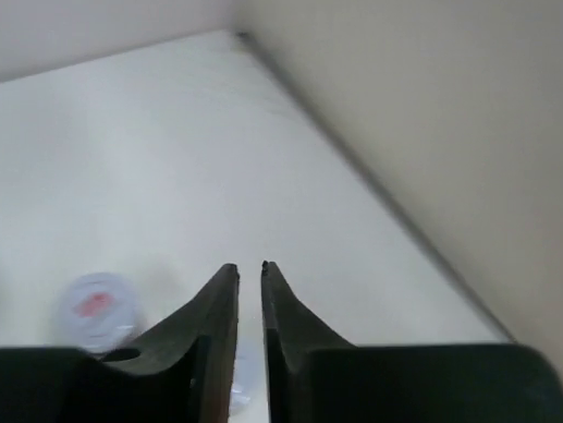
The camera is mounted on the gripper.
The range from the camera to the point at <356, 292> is 465 mm.
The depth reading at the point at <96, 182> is 488 mm.
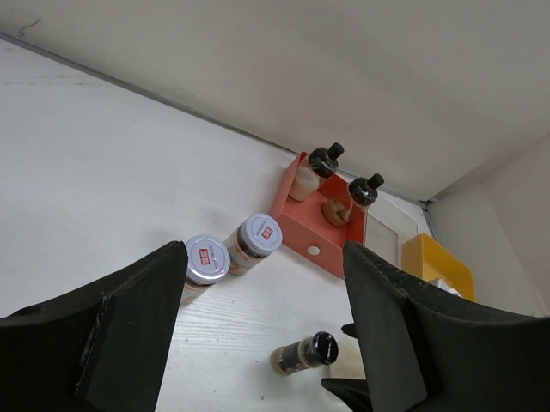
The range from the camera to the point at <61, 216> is 427 mm.
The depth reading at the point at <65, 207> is 435 mm.
